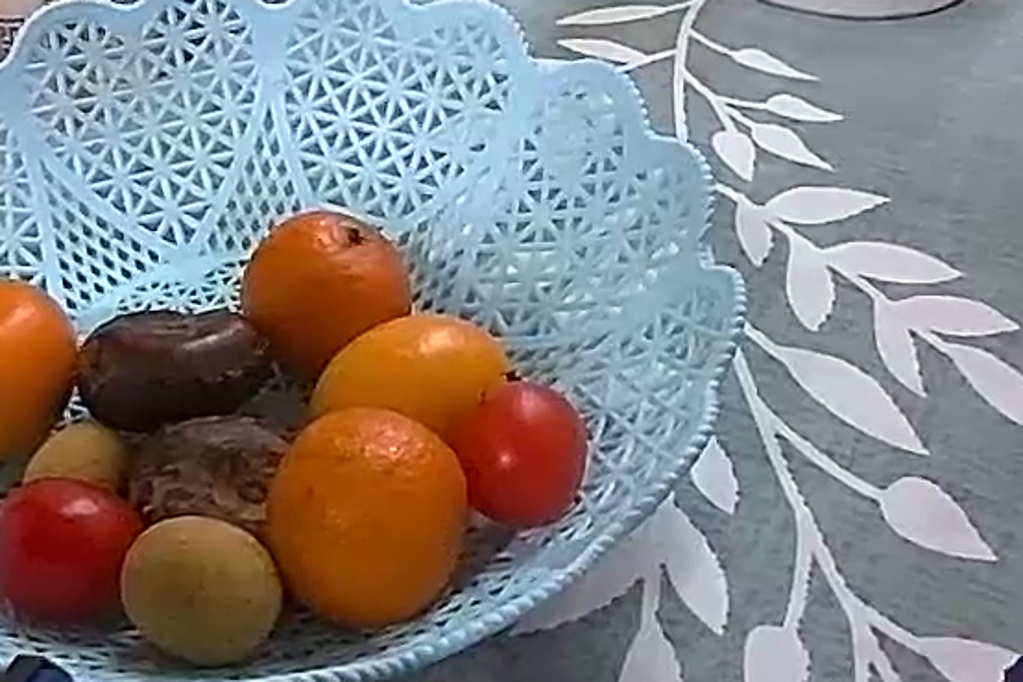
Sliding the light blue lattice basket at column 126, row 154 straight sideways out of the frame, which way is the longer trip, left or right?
Right.
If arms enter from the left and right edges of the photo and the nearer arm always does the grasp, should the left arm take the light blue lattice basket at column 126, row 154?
Yes.
